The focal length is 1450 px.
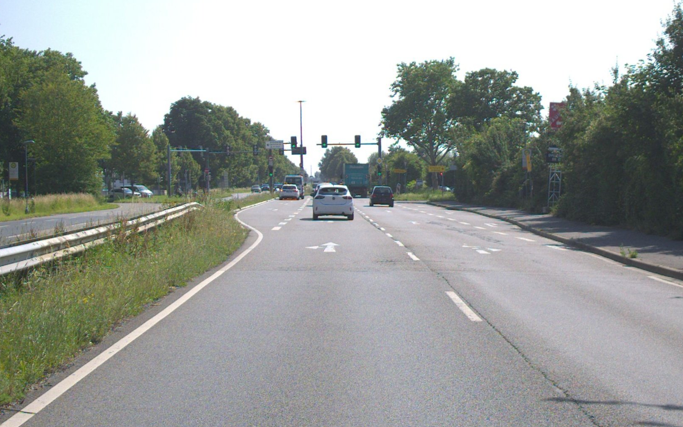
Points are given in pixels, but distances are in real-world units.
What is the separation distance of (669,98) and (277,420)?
33.1 metres

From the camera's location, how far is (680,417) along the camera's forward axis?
9706mm

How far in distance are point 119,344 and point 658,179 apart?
106 feet

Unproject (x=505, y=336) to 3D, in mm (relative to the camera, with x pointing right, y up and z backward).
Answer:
(1672, -1247, -14791)

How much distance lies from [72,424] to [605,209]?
47660 millimetres

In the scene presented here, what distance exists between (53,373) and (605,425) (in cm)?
429

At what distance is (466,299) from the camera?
19.2 metres

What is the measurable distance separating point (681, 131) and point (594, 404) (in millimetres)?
26966

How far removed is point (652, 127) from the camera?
131 ft

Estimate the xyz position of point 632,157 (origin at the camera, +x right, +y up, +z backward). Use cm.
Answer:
(959, 185, -4770)

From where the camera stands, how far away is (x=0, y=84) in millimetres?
72521

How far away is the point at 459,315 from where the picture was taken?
1704 centimetres

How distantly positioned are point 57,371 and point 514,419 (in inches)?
147

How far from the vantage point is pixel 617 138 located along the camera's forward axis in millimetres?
49071

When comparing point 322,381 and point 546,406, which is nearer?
point 546,406

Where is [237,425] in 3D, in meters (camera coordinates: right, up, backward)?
(-0.67, -1.35, -9.28)

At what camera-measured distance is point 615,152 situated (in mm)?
49481

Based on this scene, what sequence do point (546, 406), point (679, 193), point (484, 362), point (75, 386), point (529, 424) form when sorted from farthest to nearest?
point (679, 193)
point (484, 362)
point (75, 386)
point (546, 406)
point (529, 424)

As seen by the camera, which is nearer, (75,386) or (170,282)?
(75,386)

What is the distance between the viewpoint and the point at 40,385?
1040 centimetres

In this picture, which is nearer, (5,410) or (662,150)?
(5,410)

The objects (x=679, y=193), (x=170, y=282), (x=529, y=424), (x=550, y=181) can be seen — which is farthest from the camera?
(x=550, y=181)

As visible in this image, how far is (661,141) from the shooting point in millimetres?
40454
